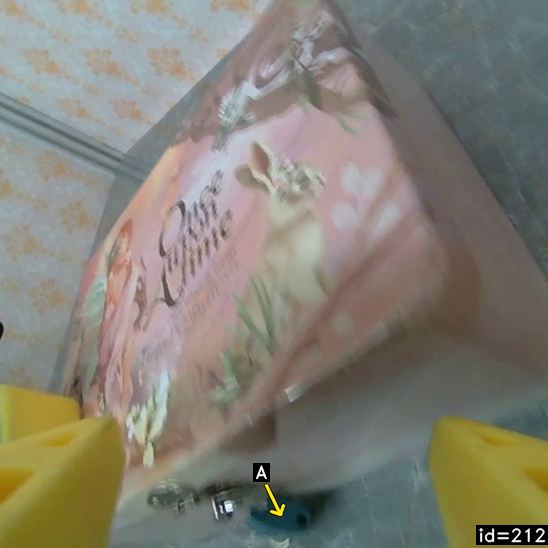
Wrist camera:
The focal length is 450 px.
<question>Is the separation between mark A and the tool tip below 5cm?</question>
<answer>No</answer>
